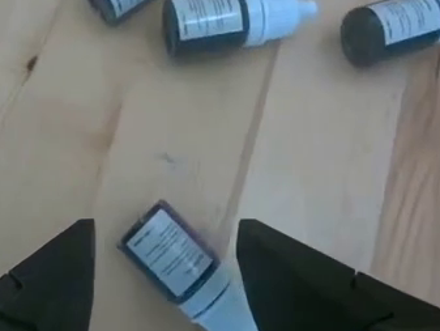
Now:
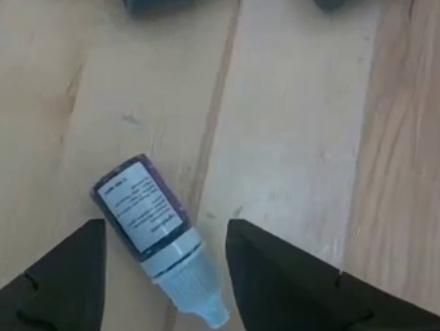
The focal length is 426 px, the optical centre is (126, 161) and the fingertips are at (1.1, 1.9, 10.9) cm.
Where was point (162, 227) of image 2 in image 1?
[194, 268]
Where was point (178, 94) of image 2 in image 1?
[213, 137]
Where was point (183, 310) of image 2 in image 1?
out of view
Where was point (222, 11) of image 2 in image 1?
[259, 60]
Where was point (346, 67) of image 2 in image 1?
[374, 123]
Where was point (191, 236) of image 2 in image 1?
[222, 277]
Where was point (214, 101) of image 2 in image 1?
[247, 146]
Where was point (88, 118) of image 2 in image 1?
[125, 153]
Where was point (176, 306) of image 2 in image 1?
out of view
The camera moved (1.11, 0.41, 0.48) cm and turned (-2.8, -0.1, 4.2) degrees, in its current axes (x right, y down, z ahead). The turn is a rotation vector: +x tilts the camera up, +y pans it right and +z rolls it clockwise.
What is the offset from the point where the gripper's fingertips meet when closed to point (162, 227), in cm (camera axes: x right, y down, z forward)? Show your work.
Same point in image 1: (194, 268)
Lens distortion: small
Without the rotation = (194, 268) rotated by (2.8, 0.1, -4.2) degrees = (201, 241)
Disparity in x = 201 - 162 = 39 px
Pixels from centre = 201 - 126 = 75 px
Depth = (focal length × move right - pixels from centre × move ahead) / disparity = (426 × 1.11 - 75 × 0.48) / 39 = (472.86 - 36) / 39 = 436.86 / 39 = 11.2 cm
Right of the camera = (x - centre x) × depth / focal length = (162 - 126) × 11.2 / 426 = 0.9 cm
Down from the camera = (y - centre y) × depth / focal length = (227 - 161) × 11.2 / 426 = 1.7 cm
From the fingertips = (right, down, depth) - fingertips = (0.9, 1.7, 11.2) - (1.1, 1.9, 10.9) = (-0.2, -0.2, 0.3) cm
Between the fingers? yes
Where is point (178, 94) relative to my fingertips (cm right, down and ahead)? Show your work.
Same point in image 1: (213, 137)
Lens distortion: small
Without the rotation = (213, 137) rotated by (2.8, 0.1, -4.2) degrees = (211, 110)
Disparity in x = 211 - 178 = 33 px
Pixels from centre = 211 - 126 = 85 px
Depth = (focal length × move right - pixels from centre × move ahead) / disparity = (426 × 1.11 - 85 × 0.48) / 33 = (472.86 - 40.8) / 33 = 432.06 / 33 = 13.1 cm
Right of the camera = (x - centre x) × depth / focal length = (178 - 126) × 13.1 / 426 = 1.6 cm
Down from the camera = (y - centre y) × depth / focal length = (94 - 161) × 13.1 / 426 = -2.1 cm
From the fingertips = (right, down, depth) - fingertips = (1.6, -2.1, 13.1) - (1.1, 1.9, 10.9) = (0.5, -4.0, 2.2) cm
Between the fingers? no
